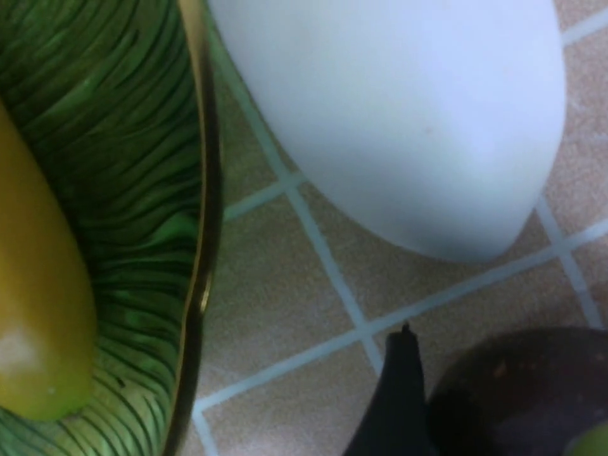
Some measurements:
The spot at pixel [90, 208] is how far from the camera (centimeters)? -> Around 13.9 centimeters
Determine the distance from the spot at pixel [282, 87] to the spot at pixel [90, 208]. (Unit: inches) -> Around 2.9 inches
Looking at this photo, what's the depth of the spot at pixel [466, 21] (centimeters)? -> Around 7.7 centimeters
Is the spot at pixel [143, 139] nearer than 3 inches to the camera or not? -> No
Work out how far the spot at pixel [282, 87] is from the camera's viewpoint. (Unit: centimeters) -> Around 8.6 centimeters
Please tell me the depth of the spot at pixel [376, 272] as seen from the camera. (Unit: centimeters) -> Around 13.2 centimeters
